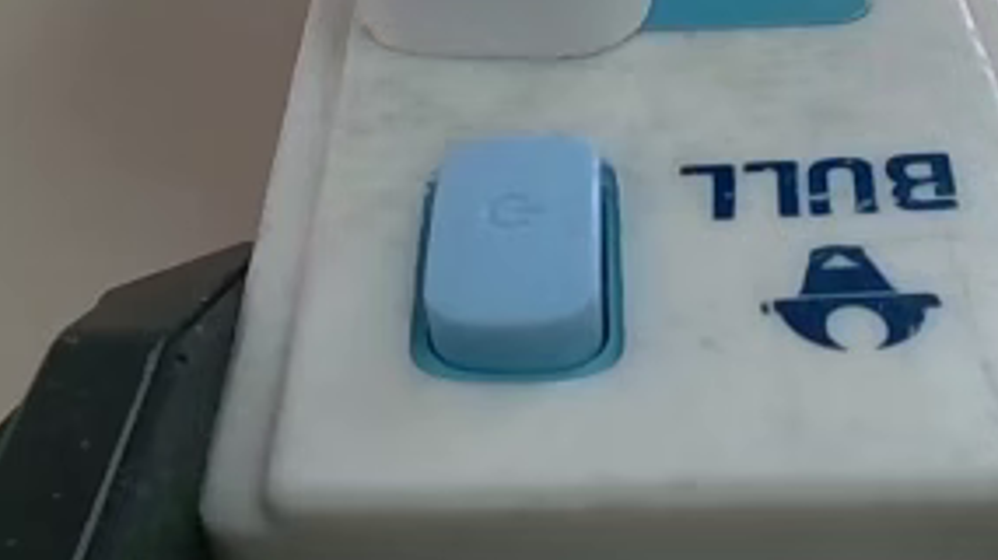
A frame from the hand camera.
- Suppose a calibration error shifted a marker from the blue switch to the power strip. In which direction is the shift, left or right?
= right
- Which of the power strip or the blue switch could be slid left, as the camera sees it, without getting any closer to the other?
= the blue switch
